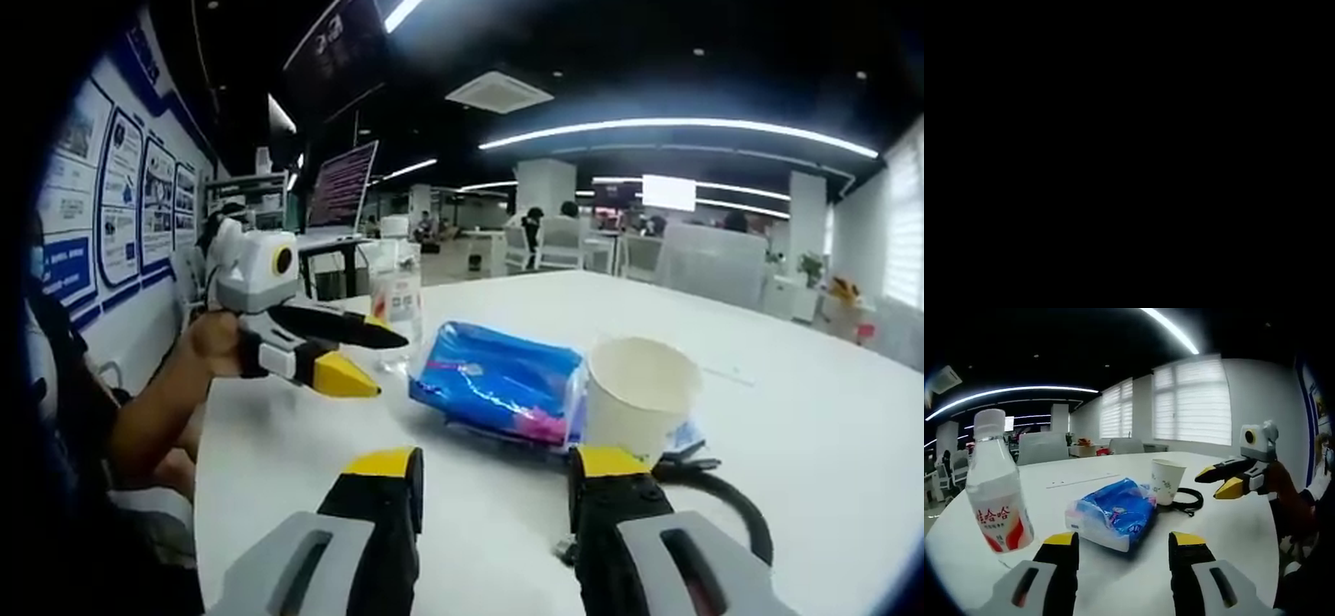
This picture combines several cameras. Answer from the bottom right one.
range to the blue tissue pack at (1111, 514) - 7 inches
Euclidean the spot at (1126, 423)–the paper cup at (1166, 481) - 137 inches
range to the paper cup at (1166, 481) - 10 inches
